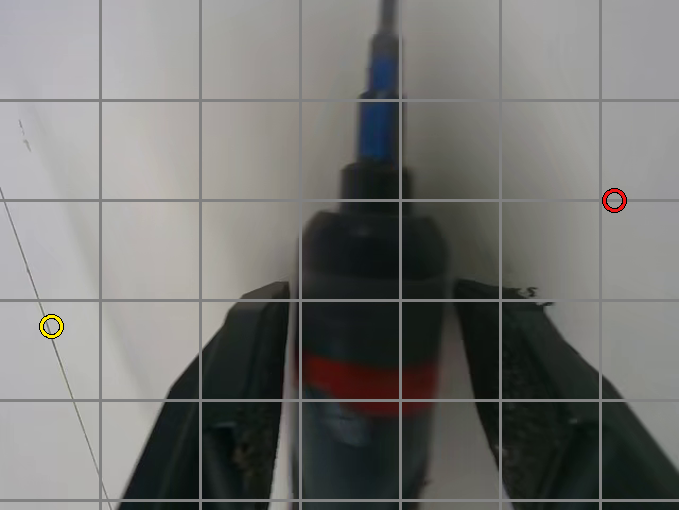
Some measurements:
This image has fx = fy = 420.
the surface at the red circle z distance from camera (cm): 8.9
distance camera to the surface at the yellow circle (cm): 16.9
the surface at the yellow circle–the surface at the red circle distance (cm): 19.8
